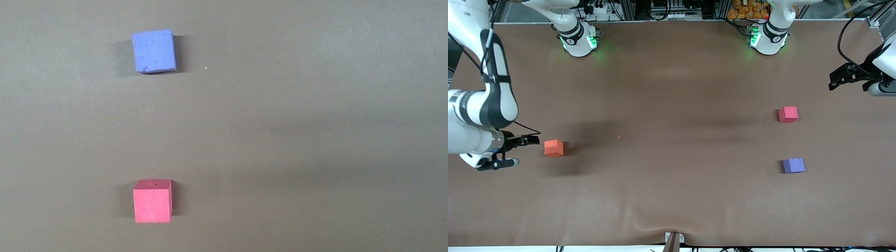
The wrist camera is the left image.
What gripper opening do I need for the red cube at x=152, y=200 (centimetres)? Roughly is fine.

around 7 cm

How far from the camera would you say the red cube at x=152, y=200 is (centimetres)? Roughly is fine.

around 58 cm

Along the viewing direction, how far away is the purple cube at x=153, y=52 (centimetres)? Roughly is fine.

around 53 cm

